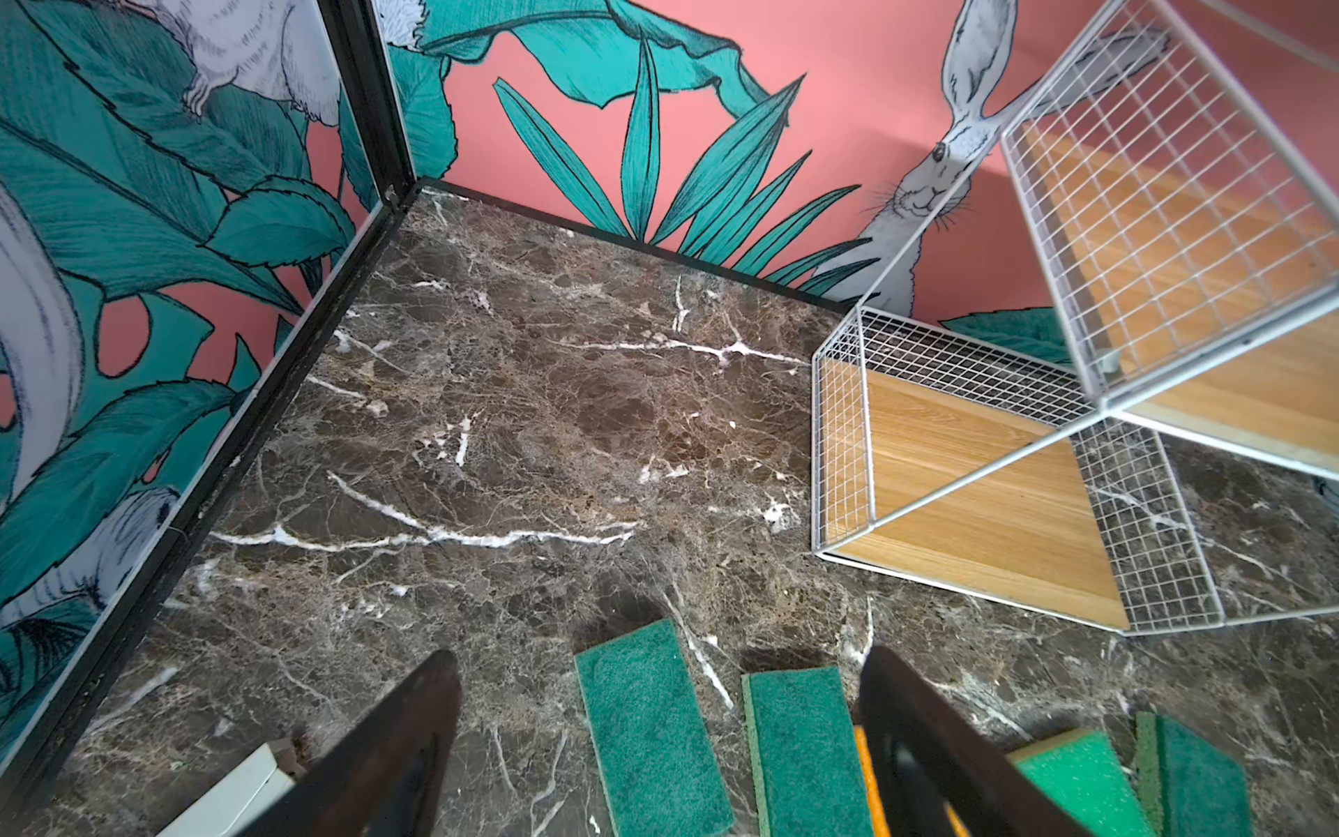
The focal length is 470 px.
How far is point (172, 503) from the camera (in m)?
0.35
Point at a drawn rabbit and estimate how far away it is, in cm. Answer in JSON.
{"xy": [983, 36], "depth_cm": 35.8}
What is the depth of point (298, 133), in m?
0.39
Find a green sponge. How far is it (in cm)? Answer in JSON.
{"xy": [667, 797], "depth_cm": 28.7}
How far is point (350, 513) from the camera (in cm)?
33.7
